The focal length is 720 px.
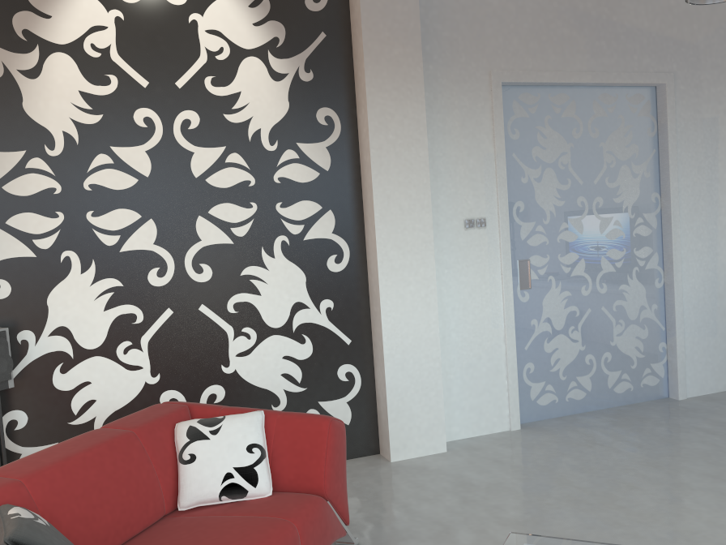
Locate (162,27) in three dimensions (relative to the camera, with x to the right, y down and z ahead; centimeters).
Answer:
(-118, -145, 428)

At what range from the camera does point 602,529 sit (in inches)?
135

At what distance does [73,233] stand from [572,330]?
3.54m

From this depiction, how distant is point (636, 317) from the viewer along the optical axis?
5.60 m

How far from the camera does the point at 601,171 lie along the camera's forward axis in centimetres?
544

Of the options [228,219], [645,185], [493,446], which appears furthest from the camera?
[645,185]

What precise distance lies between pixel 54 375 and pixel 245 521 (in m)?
1.90

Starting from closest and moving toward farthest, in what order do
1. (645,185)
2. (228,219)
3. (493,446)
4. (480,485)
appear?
(480,485) → (228,219) → (493,446) → (645,185)

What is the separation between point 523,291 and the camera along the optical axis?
17.2ft

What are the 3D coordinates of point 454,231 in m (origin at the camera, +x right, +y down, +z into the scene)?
(0.63, -0.28, 4.95)

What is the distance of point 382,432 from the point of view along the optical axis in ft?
15.6

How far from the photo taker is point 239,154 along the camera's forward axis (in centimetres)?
445

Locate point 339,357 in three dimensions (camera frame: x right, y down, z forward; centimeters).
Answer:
(-16, 55, 471)

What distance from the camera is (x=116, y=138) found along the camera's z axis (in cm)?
422

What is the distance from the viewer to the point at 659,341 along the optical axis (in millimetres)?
5678

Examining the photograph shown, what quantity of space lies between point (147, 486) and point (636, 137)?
4396 mm

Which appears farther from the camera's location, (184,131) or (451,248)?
(451,248)

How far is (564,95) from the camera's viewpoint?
17.4 ft

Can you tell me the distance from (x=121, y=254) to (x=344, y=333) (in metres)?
1.47

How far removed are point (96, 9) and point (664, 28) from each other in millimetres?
4075

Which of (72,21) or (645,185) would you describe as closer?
(72,21)

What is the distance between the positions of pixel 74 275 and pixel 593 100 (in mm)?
3848

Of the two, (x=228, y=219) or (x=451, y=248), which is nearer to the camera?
(x=228, y=219)
